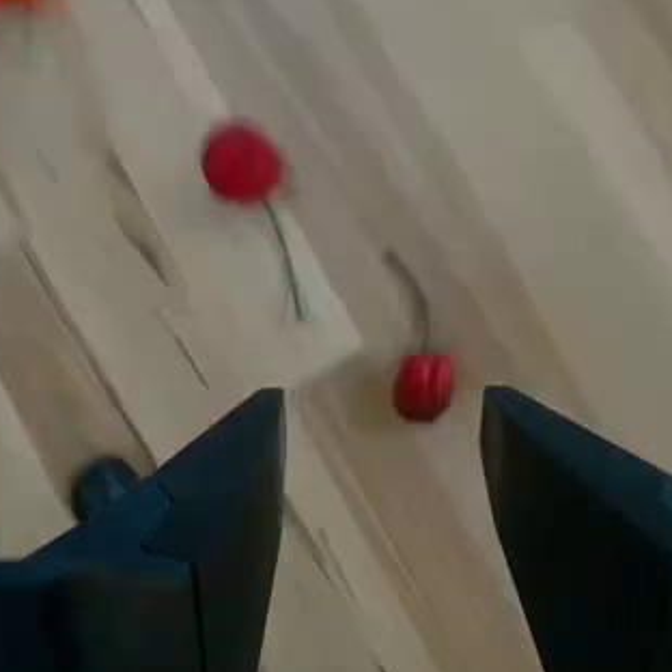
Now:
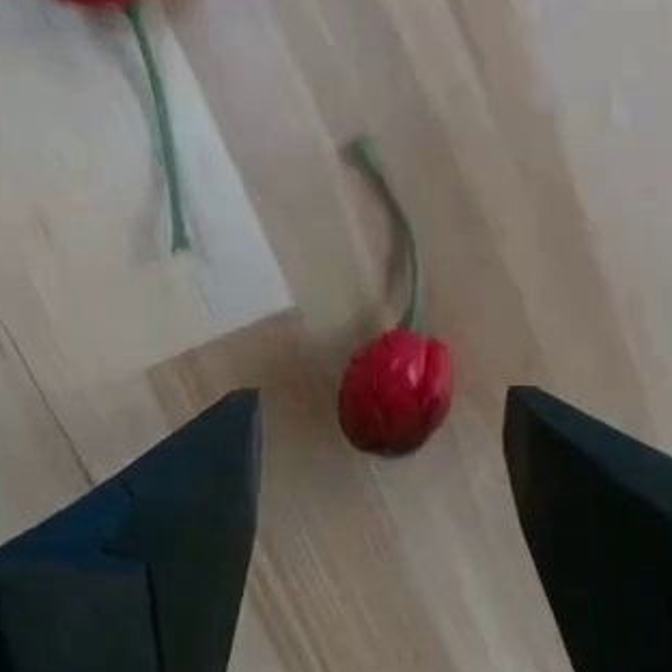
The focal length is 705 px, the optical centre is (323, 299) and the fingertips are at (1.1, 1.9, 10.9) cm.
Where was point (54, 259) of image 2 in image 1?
[233, 336]
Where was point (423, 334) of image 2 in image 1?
[434, 352]
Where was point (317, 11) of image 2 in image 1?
[362, 191]
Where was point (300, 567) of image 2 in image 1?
[382, 496]
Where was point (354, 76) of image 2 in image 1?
[385, 221]
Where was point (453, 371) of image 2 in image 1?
[455, 373]
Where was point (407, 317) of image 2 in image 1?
[425, 343]
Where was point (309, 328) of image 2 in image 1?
[373, 358]
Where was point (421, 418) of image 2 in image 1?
[439, 402]
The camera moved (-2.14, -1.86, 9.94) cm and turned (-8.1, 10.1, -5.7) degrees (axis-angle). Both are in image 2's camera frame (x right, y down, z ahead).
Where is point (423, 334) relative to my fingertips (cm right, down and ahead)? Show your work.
In image 1: (434, 352)
Lens distortion: small
With the camera's turn undone = (434, 352) rotated by (8.1, -10.1, 5.7) degrees = (308, 257)
Shift in x = 308 − 423 = -115 px
Pixels from centre = 308 − 323 = -15 px
Depth = (focal length × move right − pixels from centre × move ahead) ÷ shift = (705 × (-2.14) − (-15) × 9.94) ÷ (-115) = (-1508.7 − (-149.1)) ÷ (-115) = -1359.6 ÷ (-115) = 11.8 cm
Right of the camera = (x − centre x) × depth ÷ focal length = (423 − 323) × 11.8 ÷ 705 = 1.7 cm
Down from the camera = (y − centre y) × depth ÷ focal length = (334 − 299) × 11.8 ÷ 705 = 0.6 cm
From the fingertips = (right, down, depth) − fingertips = (1.7, 0.6, 11.8) − (1.1, 1.9, 10.9) = (0.6, -1.3, 0.9) cm
Is that point where the fingertips would close? maybe
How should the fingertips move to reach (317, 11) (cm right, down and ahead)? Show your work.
In image 1: (362, 191)
Lens distortion: small
With the camera's turn undone = (362, 191) rotated by (8.1, -10.1, 5.7) degrees = (253, 84)
Shift in y = 84 − 11 = 73 px
Pixels from centre = 84 − 299 = -215 px
Depth = (focal length × move down − pixels from centre × move ahead) ÷ shift = (705 × (-1.86) − (-215) × 9.94) ÷ 73 = (-1311.3 − (-2137.1)) ÷ 73 = 825.8 ÷ 73 = 11.3 cm
Right of the camera = (x − centre x) × depth ÷ focal length = (317 − 323) × 11.3 ÷ 705 = -0.1 cm
Down from the camera = (y − centre y) × depth ÷ focal length = (11 − 299) × 11.3 ÷ 705 = -4.6 cm
From the fingertips = (right, down, depth) − fingertips = (-0.1, -4.6, 11.3) − (1.1, 1.9, 10.9) = (-1.2, -6.5, 0.4) cm
Is that point where the fingertips would close? no
